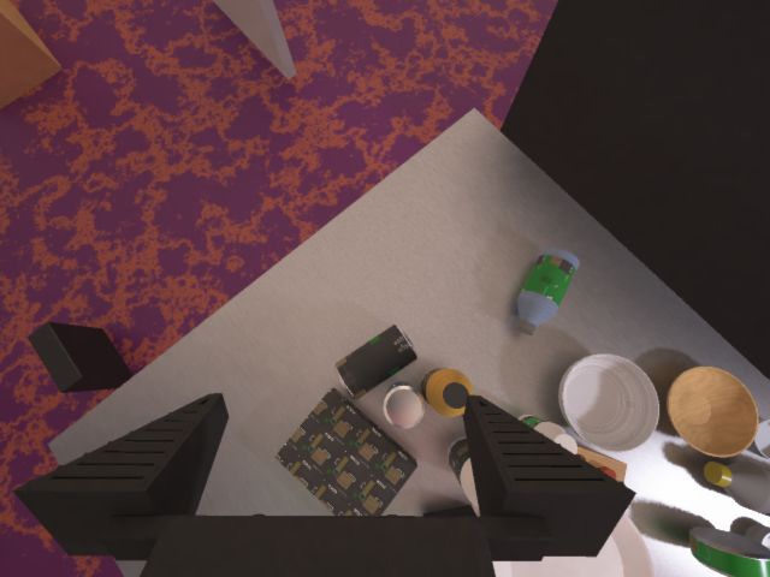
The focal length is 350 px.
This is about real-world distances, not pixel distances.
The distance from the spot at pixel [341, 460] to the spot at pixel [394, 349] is 18.3 cm.
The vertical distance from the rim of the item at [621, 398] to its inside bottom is 4.8 cm.
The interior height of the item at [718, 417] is 3.4 cm.
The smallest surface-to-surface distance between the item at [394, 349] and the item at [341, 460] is 1.2 cm.
